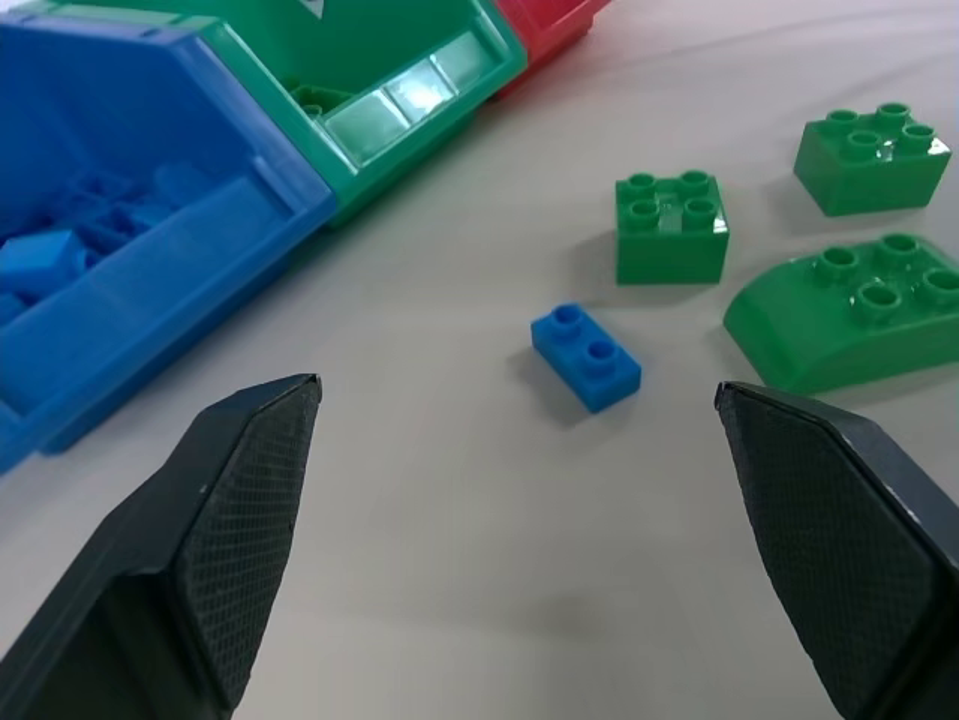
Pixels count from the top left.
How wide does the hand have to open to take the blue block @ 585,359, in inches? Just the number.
0.7
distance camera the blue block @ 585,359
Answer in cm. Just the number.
15.2
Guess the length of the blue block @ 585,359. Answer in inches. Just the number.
1.2
